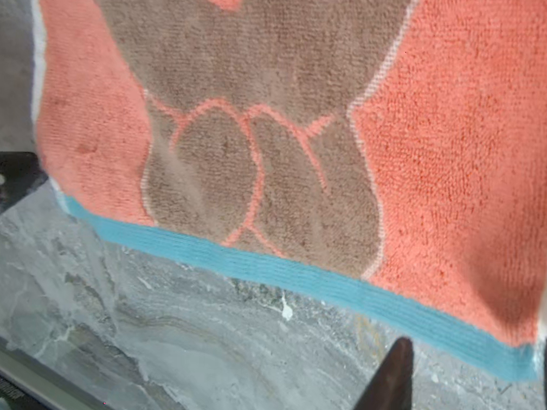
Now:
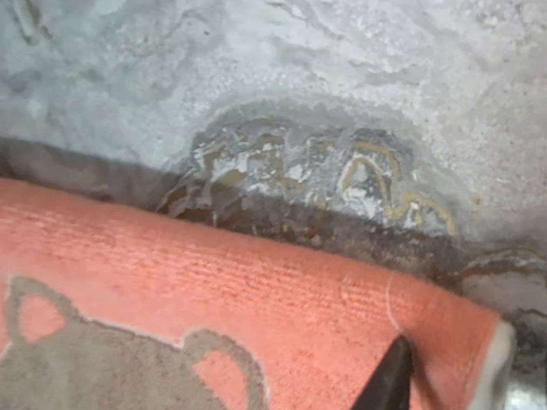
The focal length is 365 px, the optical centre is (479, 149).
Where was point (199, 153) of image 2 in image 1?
out of view
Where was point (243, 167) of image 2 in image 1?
out of view
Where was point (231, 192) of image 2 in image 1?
out of view
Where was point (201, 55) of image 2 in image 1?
out of view
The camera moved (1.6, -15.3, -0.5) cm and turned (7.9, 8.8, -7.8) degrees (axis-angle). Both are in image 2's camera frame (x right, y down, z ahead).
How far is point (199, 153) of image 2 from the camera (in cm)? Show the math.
Same point in image 1: out of view, so can't triangulate
Depth ≈ 12.1 cm
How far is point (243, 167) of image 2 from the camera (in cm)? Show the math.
Same point in image 1: out of view, so can't triangulate
Depth ≈ 11.7 cm
